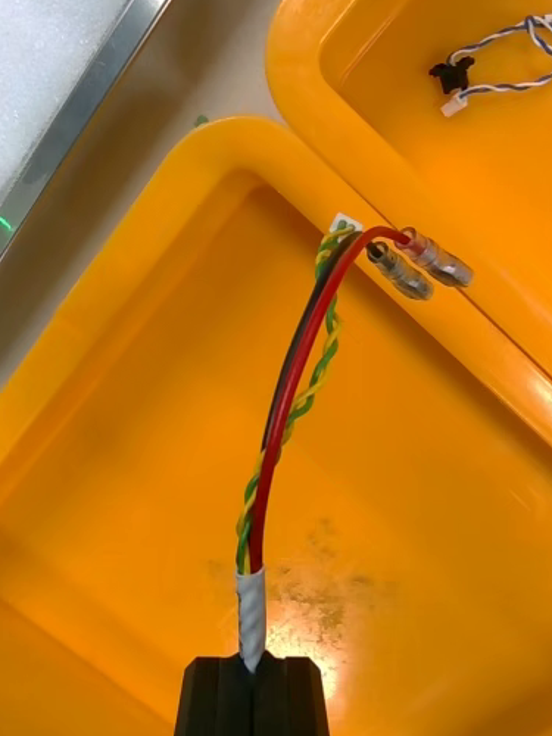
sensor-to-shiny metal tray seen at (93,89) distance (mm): 201
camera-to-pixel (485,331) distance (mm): 181
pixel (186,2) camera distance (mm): 221
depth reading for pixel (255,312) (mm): 251
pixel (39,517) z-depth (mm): 292
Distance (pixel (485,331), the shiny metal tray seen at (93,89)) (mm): 154
